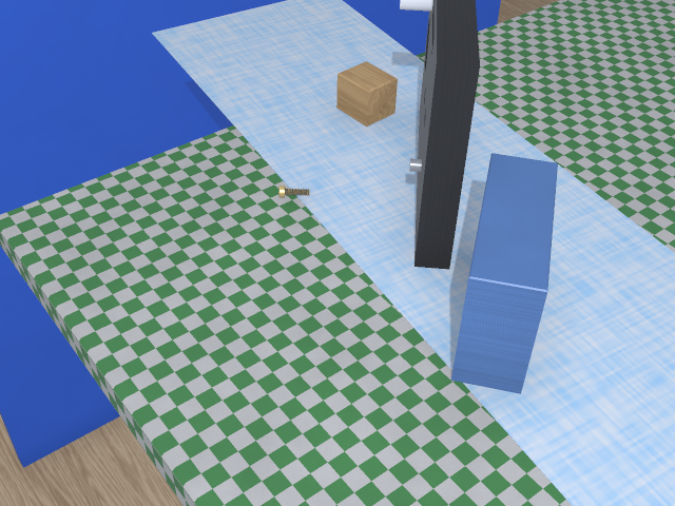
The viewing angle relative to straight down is 48 degrees.
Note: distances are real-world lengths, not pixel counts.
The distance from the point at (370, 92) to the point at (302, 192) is 11.8 centimeters.
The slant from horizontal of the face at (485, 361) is 90 degrees.
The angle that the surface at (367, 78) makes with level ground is 0 degrees.
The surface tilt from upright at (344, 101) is 0 degrees.
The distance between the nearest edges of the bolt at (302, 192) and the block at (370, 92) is 10.6 centimeters.
